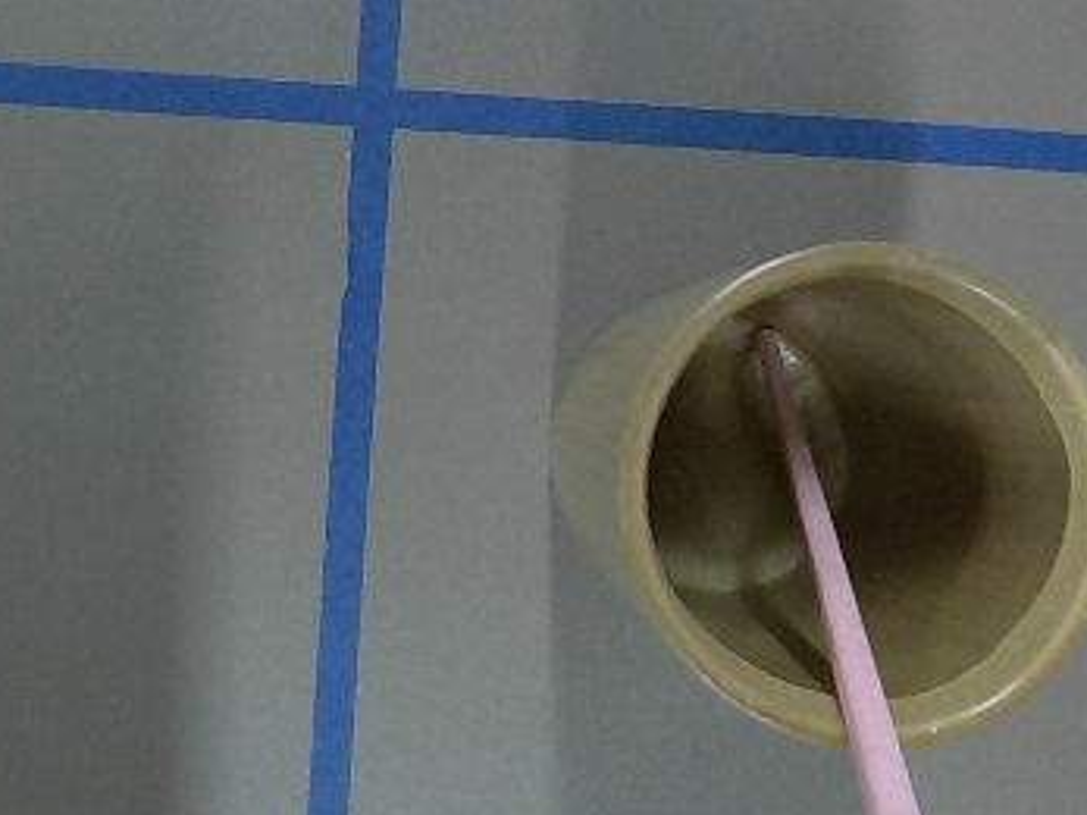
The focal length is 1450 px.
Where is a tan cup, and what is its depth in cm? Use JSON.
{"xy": [956, 418], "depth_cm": 28.2}
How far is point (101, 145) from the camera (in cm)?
35.5
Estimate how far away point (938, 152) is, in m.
0.363
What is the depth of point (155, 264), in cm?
35.6
